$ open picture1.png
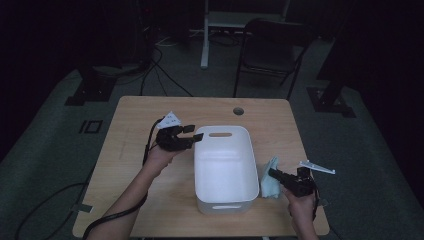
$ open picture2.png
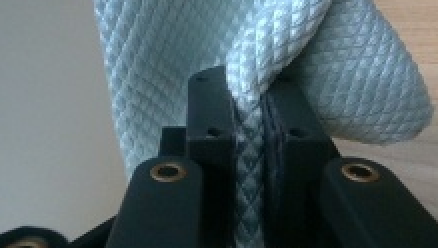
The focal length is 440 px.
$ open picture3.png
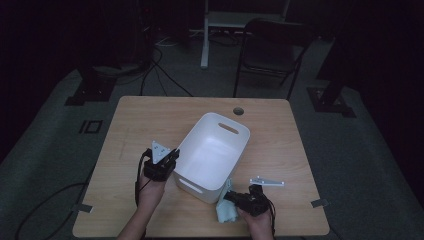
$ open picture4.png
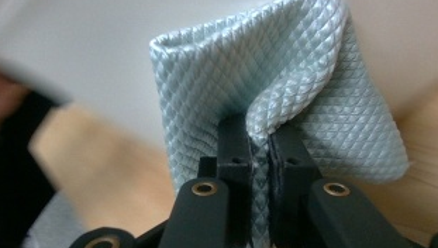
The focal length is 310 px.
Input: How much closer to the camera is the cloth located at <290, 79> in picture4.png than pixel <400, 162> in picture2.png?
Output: 87 millimetres
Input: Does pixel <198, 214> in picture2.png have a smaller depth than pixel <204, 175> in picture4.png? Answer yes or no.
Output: Yes
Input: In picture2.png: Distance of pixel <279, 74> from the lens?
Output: 102 millimetres
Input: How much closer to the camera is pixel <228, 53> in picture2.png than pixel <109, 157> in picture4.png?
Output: 200 millimetres
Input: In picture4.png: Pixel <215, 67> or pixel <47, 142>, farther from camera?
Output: Pixel <47, 142>
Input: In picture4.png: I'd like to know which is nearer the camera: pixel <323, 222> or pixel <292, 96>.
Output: Pixel <323, 222>
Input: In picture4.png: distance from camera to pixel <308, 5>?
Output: 91 millimetres
